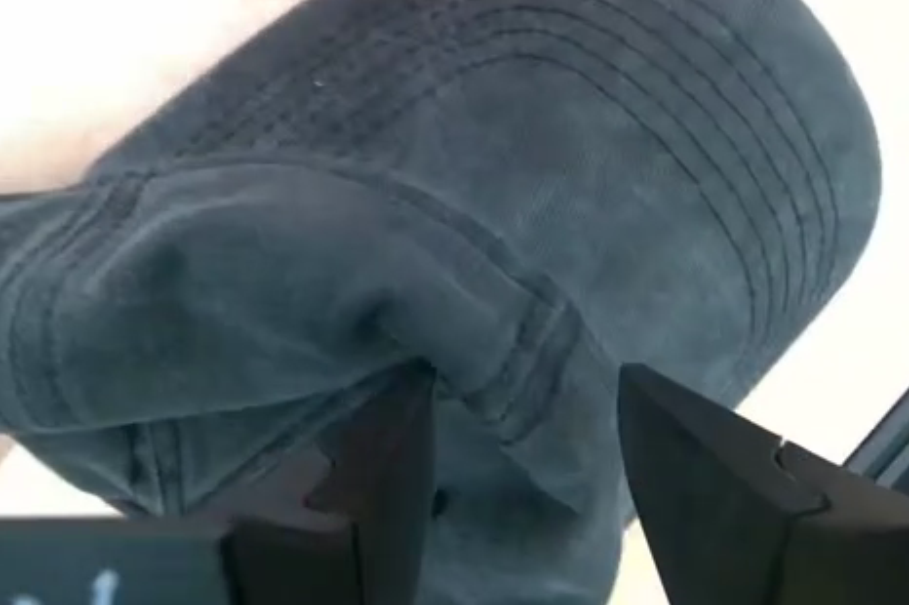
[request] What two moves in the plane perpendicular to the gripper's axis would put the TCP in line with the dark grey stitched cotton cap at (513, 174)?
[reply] 0.2 cm to the left / 3.3 cm up
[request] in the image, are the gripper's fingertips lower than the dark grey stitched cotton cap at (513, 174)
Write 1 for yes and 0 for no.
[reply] 1
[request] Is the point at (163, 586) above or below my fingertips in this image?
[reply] below
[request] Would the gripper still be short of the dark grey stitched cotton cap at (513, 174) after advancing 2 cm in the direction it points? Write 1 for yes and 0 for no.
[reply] 1
